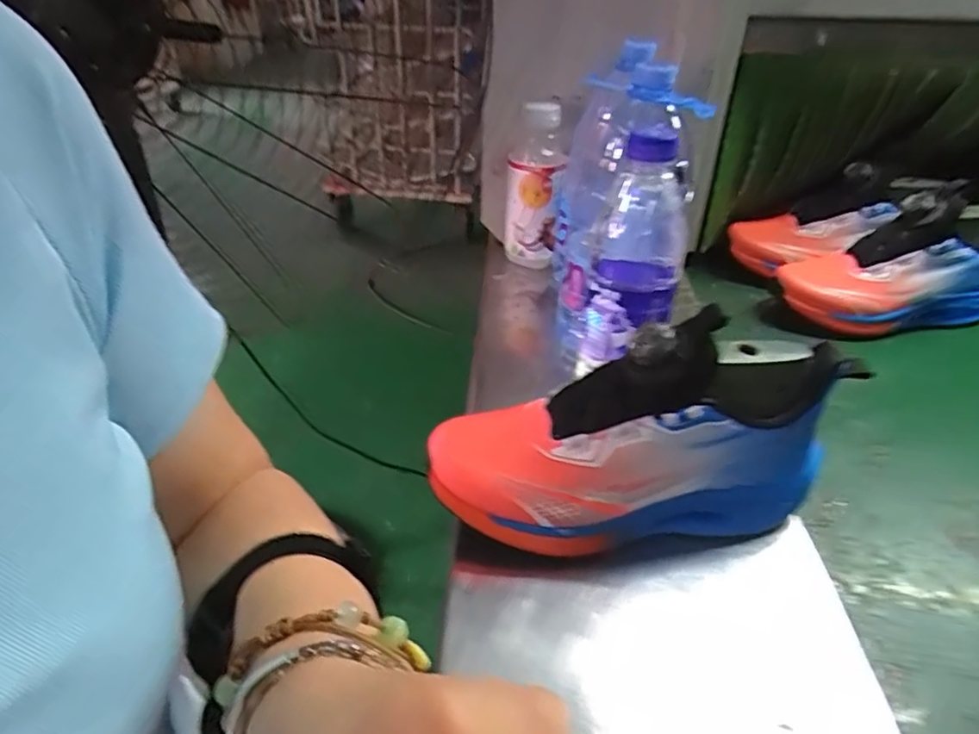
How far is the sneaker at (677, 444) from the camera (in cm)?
39.7
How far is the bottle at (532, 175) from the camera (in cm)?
70.1
